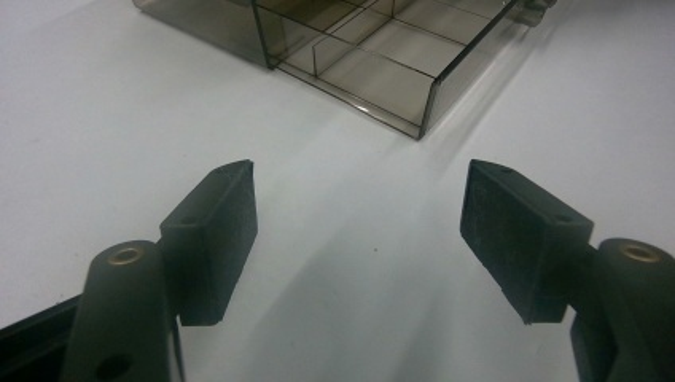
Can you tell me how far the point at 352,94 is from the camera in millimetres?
173

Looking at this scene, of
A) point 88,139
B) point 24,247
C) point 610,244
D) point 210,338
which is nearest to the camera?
point 610,244

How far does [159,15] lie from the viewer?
22.4 cm

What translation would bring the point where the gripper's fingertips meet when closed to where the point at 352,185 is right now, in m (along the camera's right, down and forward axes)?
(-0.004, -0.010, 0.028)

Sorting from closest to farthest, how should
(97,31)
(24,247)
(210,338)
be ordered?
(210,338), (24,247), (97,31)

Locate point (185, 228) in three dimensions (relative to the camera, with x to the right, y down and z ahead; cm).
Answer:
(-3.0, 0.7, 6.8)

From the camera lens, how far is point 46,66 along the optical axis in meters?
0.21

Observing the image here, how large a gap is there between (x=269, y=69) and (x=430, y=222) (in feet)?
0.40

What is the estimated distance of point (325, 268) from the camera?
120mm

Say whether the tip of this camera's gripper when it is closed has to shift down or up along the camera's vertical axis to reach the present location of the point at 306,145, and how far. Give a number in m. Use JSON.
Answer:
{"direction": "up", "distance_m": 0.028}

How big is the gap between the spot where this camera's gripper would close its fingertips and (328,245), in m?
0.02

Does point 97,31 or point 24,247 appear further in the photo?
point 97,31

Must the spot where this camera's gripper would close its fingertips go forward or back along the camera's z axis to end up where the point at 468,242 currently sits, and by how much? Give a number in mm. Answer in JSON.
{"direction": "back", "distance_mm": 18}

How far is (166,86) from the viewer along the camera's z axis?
0.616 ft

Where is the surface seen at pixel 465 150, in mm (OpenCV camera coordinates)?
(56, -18, 150)

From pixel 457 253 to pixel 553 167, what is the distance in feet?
0.20

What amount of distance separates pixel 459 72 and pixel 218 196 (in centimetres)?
11.6

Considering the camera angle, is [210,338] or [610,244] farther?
[210,338]

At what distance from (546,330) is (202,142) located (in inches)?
6.03

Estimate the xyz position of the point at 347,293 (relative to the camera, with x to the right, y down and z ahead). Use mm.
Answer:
(3, 34, 115)

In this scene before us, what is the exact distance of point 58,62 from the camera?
209 millimetres

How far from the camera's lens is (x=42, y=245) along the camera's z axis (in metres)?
0.13

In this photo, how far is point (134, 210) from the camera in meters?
0.14

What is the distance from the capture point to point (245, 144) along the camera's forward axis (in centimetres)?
15.9

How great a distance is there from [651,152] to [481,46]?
0.08 m

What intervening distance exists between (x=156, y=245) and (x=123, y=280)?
1.0 centimetres

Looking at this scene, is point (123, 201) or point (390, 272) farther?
point (123, 201)
